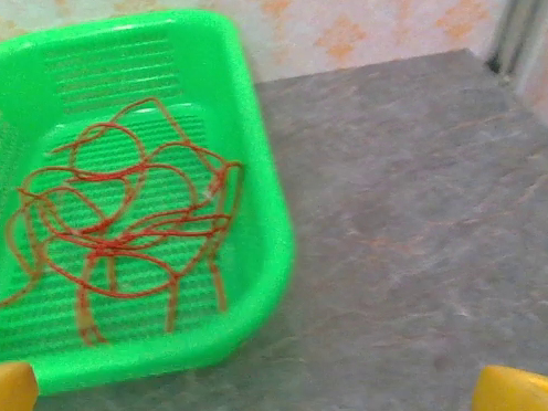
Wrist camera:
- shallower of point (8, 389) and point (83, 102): point (8, 389)
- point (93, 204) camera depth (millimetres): 382
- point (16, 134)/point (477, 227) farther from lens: point (16, 134)
